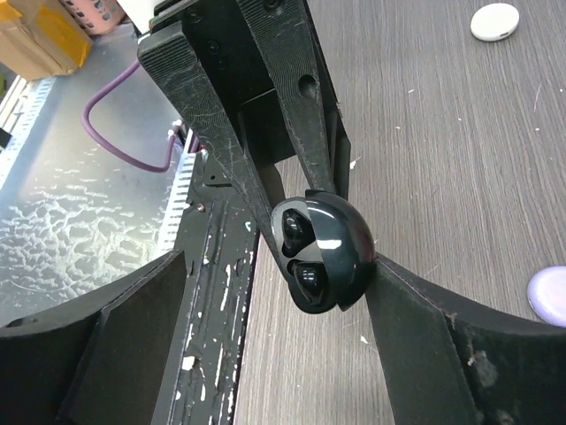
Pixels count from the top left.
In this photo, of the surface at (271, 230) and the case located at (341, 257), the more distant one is the surface at (271, 230).
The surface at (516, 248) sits 307 mm from the camera.
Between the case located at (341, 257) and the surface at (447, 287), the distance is 235 mm.
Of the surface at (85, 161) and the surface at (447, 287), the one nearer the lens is the surface at (447, 287).
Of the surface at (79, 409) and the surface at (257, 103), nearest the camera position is the surface at (79, 409).
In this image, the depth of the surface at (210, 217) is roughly 415 mm.
